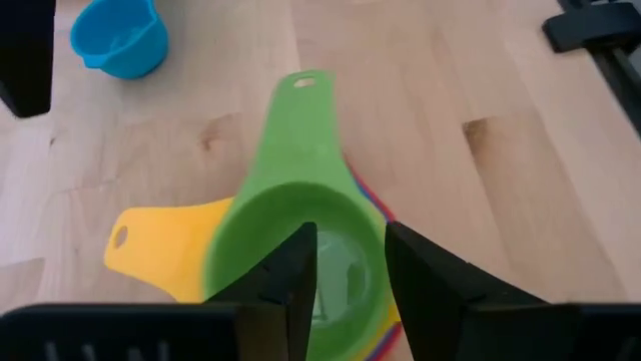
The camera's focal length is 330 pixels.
To point right at the light blue cup, I need to shift 18 centimeters to the left and 8 centimeters up.
Looking down the gripper's axis, the fingertips are behind the light blue cup by 19 centimeters.
